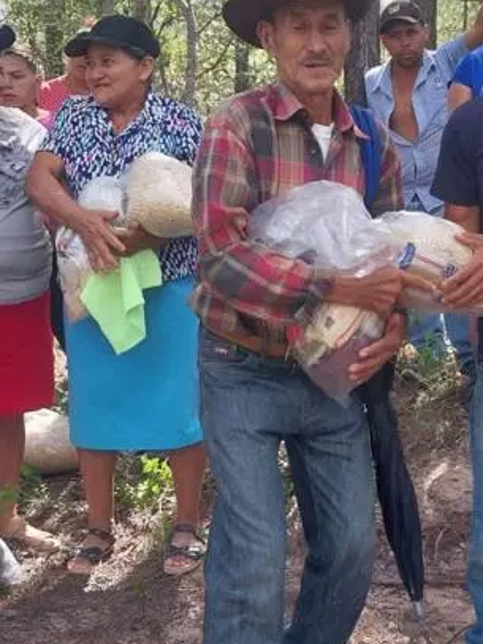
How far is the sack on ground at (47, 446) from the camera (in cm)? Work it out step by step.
Edge pixels: (49, 410), (49, 476)
Actual size ≈ 27.2 cm
Size in the image = 476 - 410 = 66 px
Focal length ≈ 1280 px
Depth = focal length * actual size / size in the image = 1280 * 27.2 / 66 = 527.5 cm
